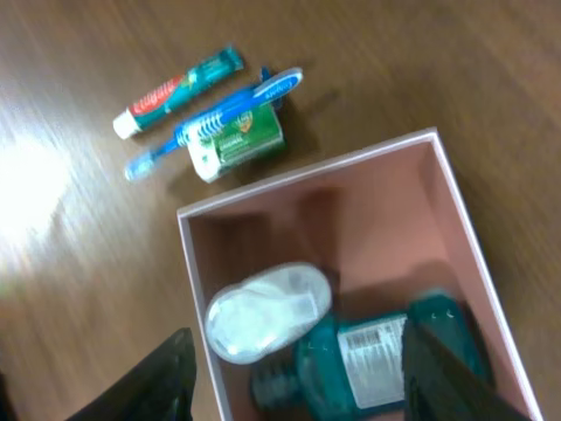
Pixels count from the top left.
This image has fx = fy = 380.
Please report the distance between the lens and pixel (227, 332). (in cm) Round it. approx. 24 centimeters
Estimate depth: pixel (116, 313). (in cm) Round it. approx. 38 centimeters
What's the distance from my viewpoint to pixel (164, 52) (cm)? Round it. approx. 41 centimeters
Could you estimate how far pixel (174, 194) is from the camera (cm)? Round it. approx. 39 centimeters
